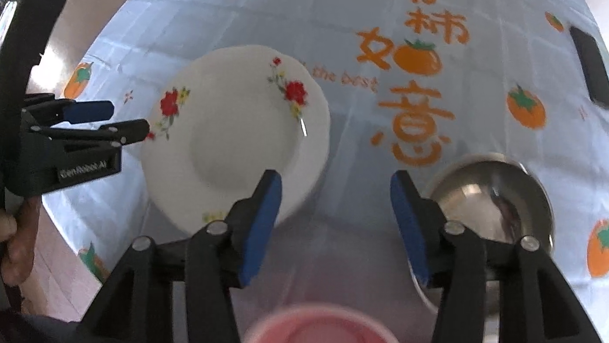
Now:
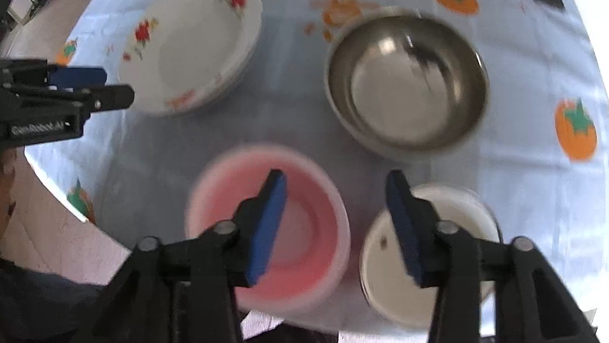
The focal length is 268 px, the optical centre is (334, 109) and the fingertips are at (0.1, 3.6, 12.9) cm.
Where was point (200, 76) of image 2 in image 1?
[247, 184]
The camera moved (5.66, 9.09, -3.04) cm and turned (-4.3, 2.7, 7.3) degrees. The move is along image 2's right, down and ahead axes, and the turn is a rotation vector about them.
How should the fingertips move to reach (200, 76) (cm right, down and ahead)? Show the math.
In image 1: (247, 184)
Lens distortion: too large to triangulate
Depth ≈ 24.7 cm
Right of the camera ≈ -13.6 cm
Down from the camera ≈ -3.3 cm
From the fingertips = (right, down, depth) − fingertips = (-13.6, -3.3, 24.7) − (0.1, 3.6, 12.9) = (-13.7, -6.9, 11.8) cm
Would closing now pinch that exact spot? no
